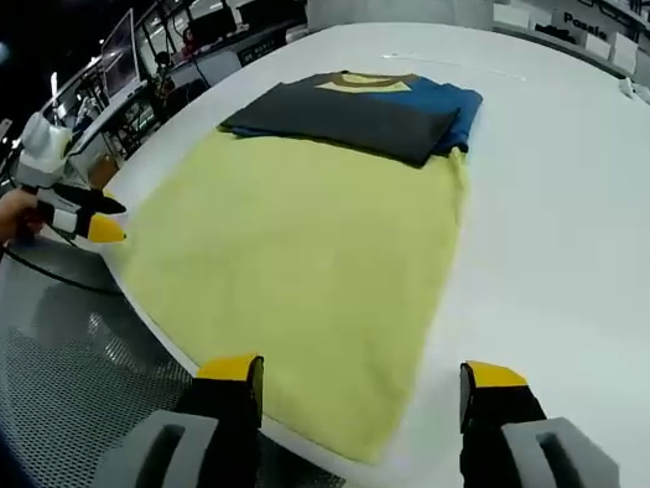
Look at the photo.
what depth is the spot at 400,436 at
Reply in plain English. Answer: The range from the camera to the spot at 400,436 is 103 mm.
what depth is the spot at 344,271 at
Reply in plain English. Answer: The range from the camera to the spot at 344,271 is 167 mm.
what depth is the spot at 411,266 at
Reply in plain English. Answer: The range from the camera to the spot at 411,266 is 157 mm.
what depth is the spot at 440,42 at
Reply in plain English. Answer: The range from the camera to the spot at 440,42 is 462 mm.
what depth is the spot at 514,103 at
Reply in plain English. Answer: The range from the camera to the spot at 514,103 is 246 mm.
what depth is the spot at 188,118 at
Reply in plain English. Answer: The range from the camera to the spot at 188,118 is 467 mm.
